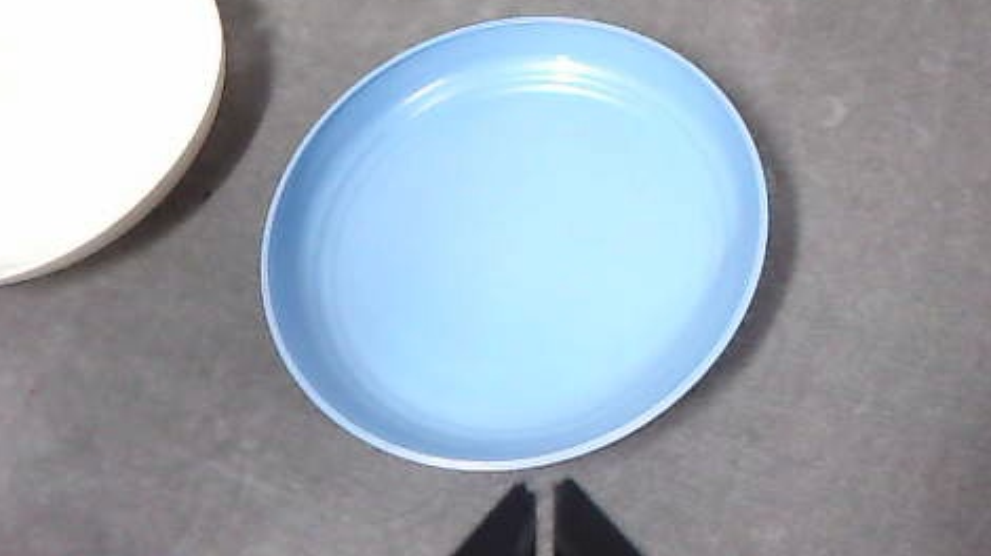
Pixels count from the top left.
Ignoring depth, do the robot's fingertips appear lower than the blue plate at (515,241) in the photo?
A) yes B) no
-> A) yes
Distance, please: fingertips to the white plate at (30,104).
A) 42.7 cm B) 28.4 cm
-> A) 42.7 cm
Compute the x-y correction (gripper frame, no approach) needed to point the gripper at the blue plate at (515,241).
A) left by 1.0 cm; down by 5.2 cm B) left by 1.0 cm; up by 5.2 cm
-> A) left by 1.0 cm; down by 5.2 cm
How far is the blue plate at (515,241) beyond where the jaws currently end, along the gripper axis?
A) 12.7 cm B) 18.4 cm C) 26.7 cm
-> C) 26.7 cm
